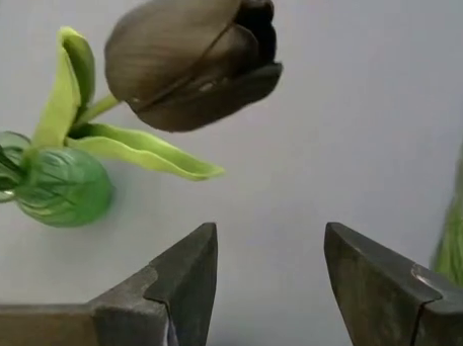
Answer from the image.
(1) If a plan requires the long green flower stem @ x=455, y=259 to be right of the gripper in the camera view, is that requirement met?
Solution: Yes.
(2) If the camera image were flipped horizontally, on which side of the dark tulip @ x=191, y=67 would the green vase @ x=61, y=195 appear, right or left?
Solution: Right.
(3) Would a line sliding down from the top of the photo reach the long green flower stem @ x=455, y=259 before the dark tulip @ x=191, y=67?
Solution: No.
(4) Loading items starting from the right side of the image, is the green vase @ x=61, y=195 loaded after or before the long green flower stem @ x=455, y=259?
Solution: After.
